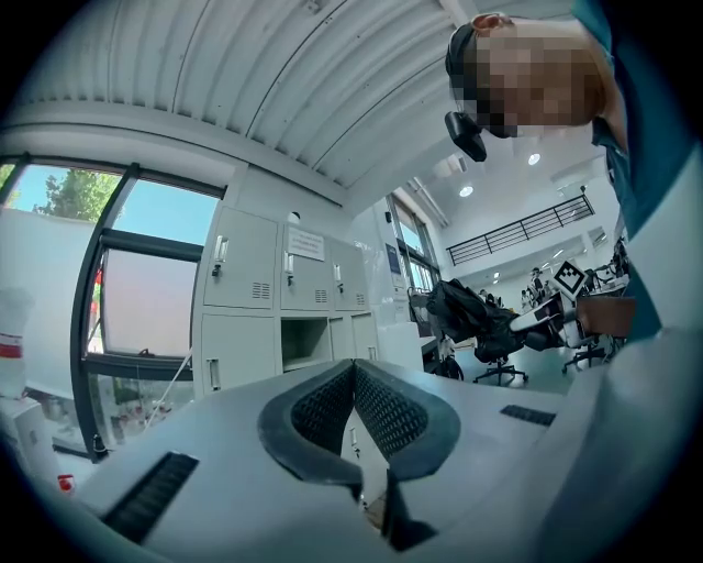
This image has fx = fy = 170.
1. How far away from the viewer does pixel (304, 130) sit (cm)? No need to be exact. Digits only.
145
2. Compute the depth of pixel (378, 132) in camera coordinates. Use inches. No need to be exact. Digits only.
62
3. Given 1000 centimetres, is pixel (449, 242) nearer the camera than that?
Yes
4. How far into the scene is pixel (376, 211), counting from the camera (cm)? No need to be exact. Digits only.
327
